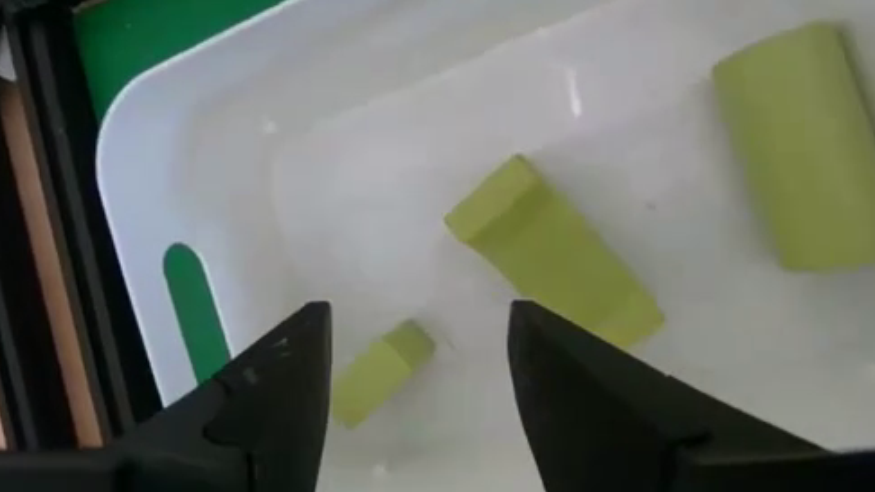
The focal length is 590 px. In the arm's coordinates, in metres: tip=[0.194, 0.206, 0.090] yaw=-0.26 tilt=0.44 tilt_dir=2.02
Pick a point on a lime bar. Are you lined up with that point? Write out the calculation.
Lime bar: pixel (515, 220)
Going straight down, the gripper lands at: (485, 281)
Gap right in the picture ≈ 0.011 m
Gap up in the picture ≈ 0.021 m
Picture right, in the arm's axes = (cos(yaw), sin(yaw)) = (cos(-0.26), sin(-0.26)) = (0.966, -0.257)
Picture up, in the arm's axes = (-sin(yaw), cos(yaw)) = (0.257, 0.966)
Move = gap right · picture right + gap up · picture up = 0.011 · (0.966, -0.257) + 0.021 · (0.257, 0.966) = (0.016, 0.017) m
Target = tip + move = (0.194, 0.206) + (0.016, 0.017) = (0.210, 0.223) m
Length of the move = √(0.016² + 0.017²) = 0.023 m
Lined up (within 0.02 m)? 0.023 ≥ 0.02, so no
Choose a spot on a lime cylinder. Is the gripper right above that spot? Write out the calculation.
Lime cylinder: pixel (794, 116)
Going straight down, the gripper lands at: (485, 281)
Gap right in the picture ≈ 0.082 m
Gap up in the picture ≈ 0.048 m
Picture right, in the arm's axes = (cos(yaw), sin(yaw)) = (cos(-0.26), sin(-0.26)) = (0.966, -0.257)
Picture up, in the arm's axes = (-sin(yaw), cos(yaw)) = (0.257, 0.966)
Move = gap right · picture right + gap up · picture up = 0.082 · (0.966, -0.257) + 0.048 · (0.257, 0.966) = (0.092, 0.025) m
Target = tip + move = (0.194, 0.206) + (0.092, 0.025) = (0.286, 0.231) m
Length of the move = √(0.092² + 0.025²) = 0.095 m
Lined up (within 0.02 m)? 0.095 ≥ 0.02, so no
